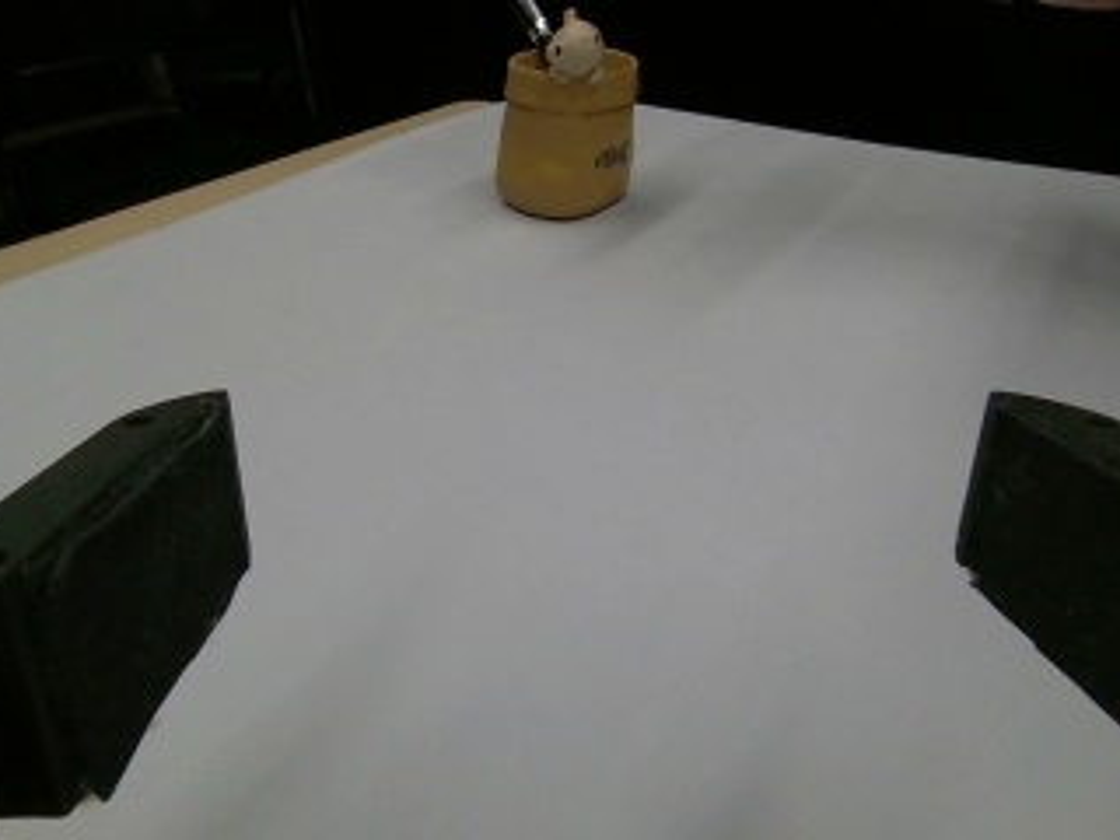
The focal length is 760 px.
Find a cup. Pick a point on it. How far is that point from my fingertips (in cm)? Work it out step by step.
Where the fingertips would meet: pixel (617, 433), depth ≈ 11.2 cm
Cup: pixel (561, 180), depth ≈ 42.2 cm
Ahead = object depth - fingertip depth = 42.2 - 11.2 = 31.0 cm
Right of the fingertips ≈ -0.3 cm
Down from the fingertips ≈ -13.6 cm
Straight-line distance = sqrt(ahead^2 + right^2 + down^2) = sqrt(31.0^2 + (-0.3)^2 + (-13.6)^2) = 33.9 cm
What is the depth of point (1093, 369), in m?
0.315
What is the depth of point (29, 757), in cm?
6.2
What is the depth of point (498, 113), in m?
0.628
